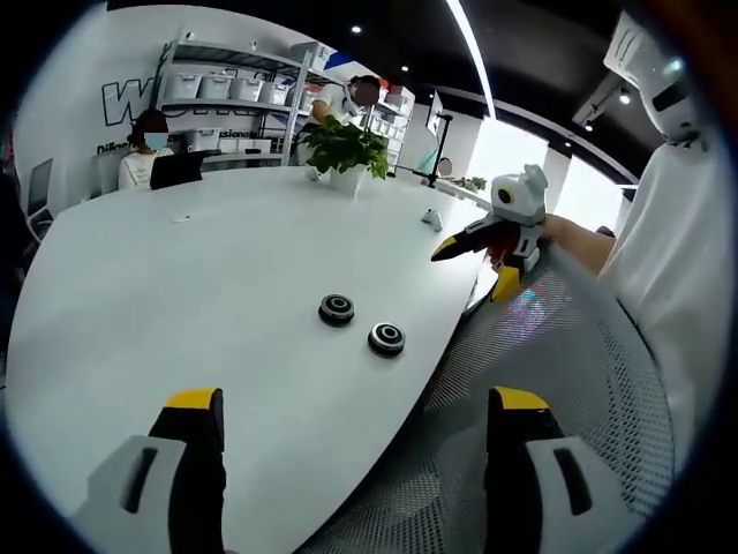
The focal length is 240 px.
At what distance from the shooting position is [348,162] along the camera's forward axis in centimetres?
84.6

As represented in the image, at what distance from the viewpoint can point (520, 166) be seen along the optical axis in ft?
14.44

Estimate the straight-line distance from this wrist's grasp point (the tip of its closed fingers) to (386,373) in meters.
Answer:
0.14

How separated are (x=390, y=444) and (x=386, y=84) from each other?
18.691ft

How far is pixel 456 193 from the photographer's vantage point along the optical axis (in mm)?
3408

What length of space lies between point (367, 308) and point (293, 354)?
0.433 feet

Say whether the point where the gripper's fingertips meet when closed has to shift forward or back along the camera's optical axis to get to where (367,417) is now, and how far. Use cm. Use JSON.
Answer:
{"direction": "forward", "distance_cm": 8.4}

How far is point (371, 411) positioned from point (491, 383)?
13.4 centimetres

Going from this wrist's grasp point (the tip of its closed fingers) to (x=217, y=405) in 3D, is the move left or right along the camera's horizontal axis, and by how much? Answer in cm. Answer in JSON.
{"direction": "left", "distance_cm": 6.8}

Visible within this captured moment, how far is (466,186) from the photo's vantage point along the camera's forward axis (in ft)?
13.56

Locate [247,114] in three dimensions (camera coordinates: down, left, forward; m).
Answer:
(-2.072, 1.453, 2.235)

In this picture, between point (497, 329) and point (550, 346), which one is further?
point (497, 329)

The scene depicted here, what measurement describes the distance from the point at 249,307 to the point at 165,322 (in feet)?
0.37

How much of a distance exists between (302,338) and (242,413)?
0.11 metres

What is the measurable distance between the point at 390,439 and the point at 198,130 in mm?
2603

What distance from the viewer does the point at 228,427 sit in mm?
153

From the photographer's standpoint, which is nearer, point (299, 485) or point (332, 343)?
point (299, 485)

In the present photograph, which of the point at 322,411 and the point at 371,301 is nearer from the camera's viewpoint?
the point at 322,411

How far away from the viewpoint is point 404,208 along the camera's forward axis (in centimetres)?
96.1

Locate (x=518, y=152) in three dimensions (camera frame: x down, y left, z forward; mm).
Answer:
(-3054, -3635, 4318)

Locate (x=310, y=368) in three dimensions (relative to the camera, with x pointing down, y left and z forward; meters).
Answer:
(0.088, 0.055, 0.232)

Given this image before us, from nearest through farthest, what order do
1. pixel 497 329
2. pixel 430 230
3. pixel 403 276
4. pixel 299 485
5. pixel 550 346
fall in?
pixel 299 485 < pixel 550 346 < pixel 497 329 < pixel 403 276 < pixel 430 230

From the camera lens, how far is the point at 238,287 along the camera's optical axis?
0.30 metres

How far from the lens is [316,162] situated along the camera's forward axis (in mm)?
881

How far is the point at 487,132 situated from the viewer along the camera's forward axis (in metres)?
4.51

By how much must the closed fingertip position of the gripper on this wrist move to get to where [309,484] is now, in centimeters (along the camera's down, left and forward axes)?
(9.4, 4.5, 1.8)

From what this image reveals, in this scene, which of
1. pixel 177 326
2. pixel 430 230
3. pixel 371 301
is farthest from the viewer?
pixel 430 230
